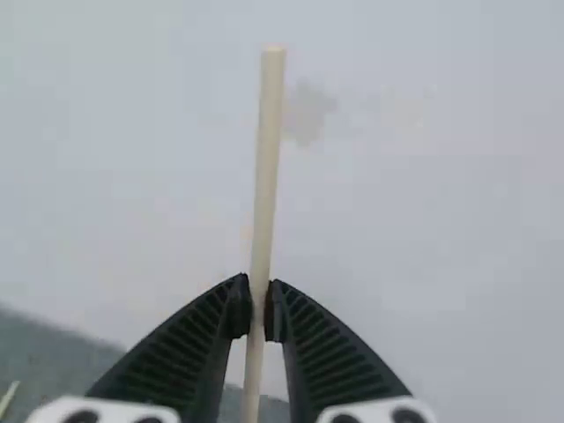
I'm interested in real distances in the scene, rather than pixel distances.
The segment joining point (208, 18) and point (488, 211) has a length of 36.0 centimetres.
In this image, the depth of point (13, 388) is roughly 44.6 centimetres.
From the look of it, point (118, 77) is 42.9 centimetres from the camera.
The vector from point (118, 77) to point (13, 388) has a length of 36.4 centimetres.
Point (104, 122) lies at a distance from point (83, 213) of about 12.3 centimetres.
